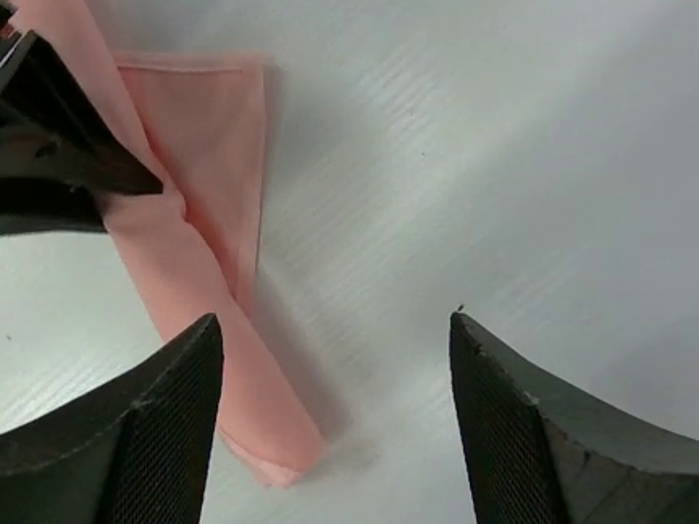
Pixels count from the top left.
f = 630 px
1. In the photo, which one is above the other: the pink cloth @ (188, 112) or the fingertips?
the pink cloth @ (188, 112)
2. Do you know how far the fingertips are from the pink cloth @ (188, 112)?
174mm
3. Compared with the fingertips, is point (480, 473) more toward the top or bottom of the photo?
bottom
